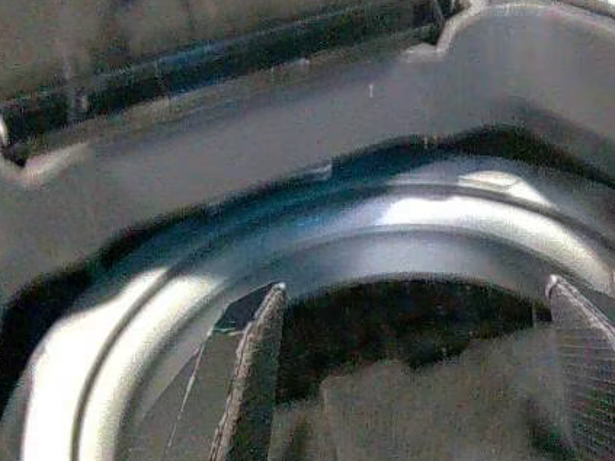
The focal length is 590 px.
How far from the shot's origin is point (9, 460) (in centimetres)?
33.0

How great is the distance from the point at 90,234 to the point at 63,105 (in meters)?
0.085

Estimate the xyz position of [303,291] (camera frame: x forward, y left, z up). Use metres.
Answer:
(0.516, 0.003, -0.053)

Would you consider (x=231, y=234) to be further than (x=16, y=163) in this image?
Yes

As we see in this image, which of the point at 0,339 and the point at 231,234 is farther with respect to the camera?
the point at 231,234

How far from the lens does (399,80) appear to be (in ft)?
1.380

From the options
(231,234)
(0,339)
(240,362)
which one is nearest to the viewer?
(240,362)

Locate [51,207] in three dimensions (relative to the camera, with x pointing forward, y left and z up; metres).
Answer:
(0.376, 0.158, 0.015)

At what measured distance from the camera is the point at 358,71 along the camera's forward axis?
412 mm

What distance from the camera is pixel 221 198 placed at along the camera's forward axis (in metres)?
0.433

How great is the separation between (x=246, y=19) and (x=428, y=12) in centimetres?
13.0

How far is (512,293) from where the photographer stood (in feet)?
1.617

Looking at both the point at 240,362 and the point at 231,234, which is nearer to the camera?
the point at 240,362

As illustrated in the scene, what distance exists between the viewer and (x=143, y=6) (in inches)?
14.62

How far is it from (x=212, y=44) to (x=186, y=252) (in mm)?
161

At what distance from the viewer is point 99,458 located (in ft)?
1.191

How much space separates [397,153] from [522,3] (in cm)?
14.5

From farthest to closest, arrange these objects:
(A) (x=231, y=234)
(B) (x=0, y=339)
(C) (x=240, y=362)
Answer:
(A) (x=231, y=234) > (B) (x=0, y=339) > (C) (x=240, y=362)

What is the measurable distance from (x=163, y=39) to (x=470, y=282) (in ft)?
1.028

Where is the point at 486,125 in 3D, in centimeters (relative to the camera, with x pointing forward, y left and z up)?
(44.3, -13.6, 8.0)

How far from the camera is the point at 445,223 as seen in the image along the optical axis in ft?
1.597

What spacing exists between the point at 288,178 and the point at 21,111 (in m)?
0.180

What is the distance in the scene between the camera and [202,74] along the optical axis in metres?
0.395
